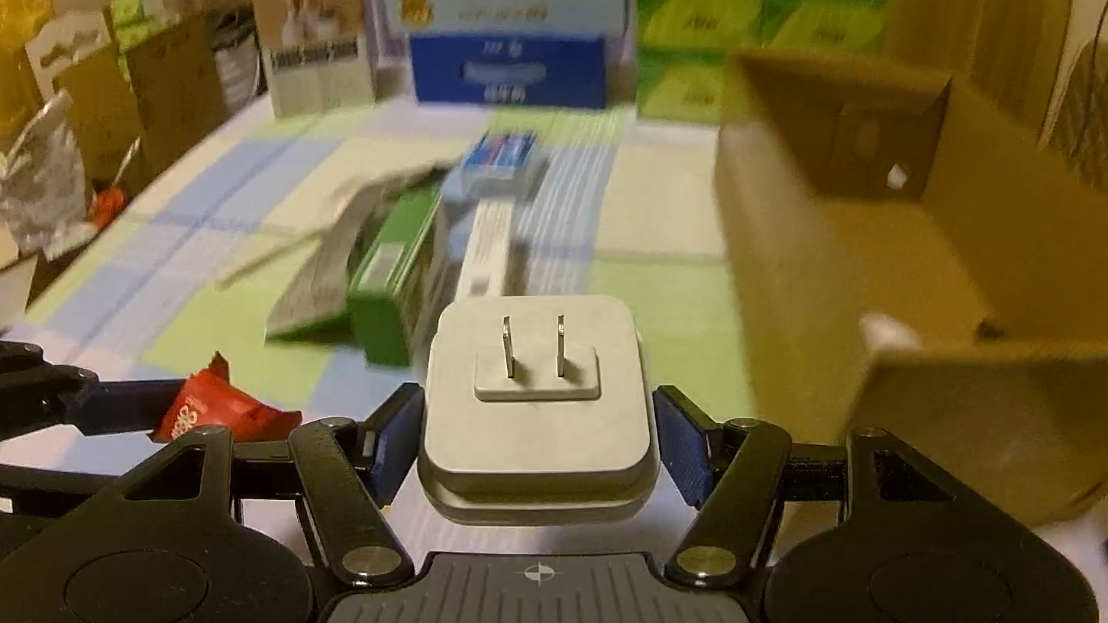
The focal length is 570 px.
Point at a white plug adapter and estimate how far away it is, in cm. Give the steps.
Pixel: (537, 398)
Edges: (426, 413), (652, 407)
Size in the image = sqrt((652 - 426)**2 + (413 - 407)**2) = 226 px
Physical size ~ 4.9 cm
Depth = focal length * physical size / size in the image = 570 * 4.9 / 226 = 12.4 cm
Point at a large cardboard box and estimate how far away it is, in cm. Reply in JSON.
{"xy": [873, 184], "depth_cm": 43.6}
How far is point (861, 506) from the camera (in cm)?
6.2
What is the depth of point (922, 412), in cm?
14.8
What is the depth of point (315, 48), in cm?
60.4
